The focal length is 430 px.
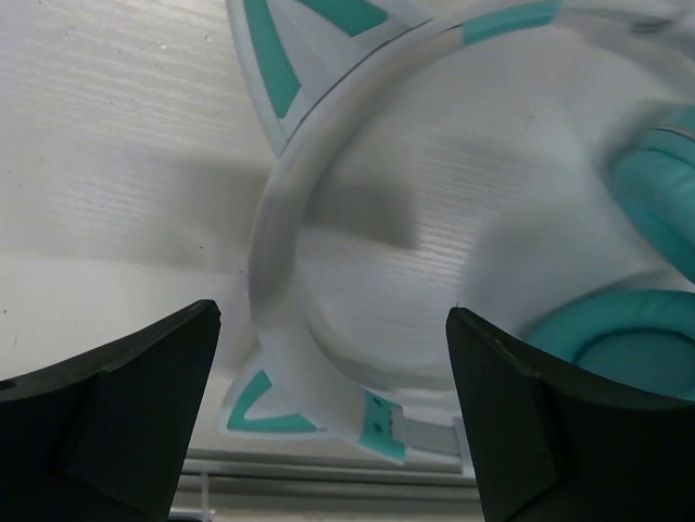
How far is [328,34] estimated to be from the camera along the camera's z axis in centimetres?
11.9

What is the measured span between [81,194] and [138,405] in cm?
8.5

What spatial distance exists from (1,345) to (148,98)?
12.0 centimetres

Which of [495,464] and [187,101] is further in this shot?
[187,101]

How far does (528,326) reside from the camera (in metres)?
0.195

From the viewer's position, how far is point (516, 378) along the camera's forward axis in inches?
3.44

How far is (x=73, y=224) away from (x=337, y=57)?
107mm

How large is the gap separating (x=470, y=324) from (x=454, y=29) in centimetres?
8.8

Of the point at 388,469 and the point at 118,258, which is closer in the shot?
the point at 118,258

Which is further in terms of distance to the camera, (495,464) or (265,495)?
(265,495)

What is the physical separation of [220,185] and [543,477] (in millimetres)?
125

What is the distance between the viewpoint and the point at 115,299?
0.165m

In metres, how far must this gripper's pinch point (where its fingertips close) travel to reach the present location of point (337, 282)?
0.024

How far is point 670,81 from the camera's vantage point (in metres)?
0.146

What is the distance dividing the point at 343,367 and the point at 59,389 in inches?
5.29

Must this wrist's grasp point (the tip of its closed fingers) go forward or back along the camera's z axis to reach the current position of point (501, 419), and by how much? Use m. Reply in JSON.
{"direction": "back", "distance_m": 0.053}

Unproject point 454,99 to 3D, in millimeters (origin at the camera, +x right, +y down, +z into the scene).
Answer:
(36, -55, 141)

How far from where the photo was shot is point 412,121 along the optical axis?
144 mm

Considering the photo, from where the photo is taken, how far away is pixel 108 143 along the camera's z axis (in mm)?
136

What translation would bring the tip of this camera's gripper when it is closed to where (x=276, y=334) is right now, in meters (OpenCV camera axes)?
(-0.020, 0.009, 0.007)

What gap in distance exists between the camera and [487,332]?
111 mm

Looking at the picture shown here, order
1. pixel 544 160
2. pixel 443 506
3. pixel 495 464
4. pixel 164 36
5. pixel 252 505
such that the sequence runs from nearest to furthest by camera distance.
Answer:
pixel 495 464
pixel 164 36
pixel 544 160
pixel 252 505
pixel 443 506

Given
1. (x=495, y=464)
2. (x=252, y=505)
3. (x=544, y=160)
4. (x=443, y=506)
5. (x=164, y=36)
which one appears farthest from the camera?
(x=443, y=506)

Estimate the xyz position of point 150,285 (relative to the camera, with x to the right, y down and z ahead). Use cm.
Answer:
(-7.6, 0.8, 16.3)

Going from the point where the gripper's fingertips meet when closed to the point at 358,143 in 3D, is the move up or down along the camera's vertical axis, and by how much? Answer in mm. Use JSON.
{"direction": "up", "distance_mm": 58}

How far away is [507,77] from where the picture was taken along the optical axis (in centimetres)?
14.0

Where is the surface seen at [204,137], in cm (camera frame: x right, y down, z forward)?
(-4.7, -4.2, 13.9)
